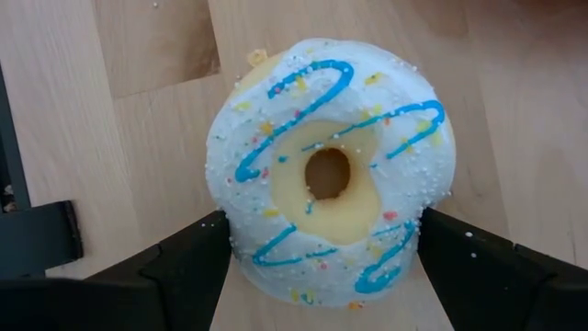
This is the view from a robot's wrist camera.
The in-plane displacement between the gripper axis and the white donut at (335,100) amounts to 0.001 meters right and 0.044 meters up.
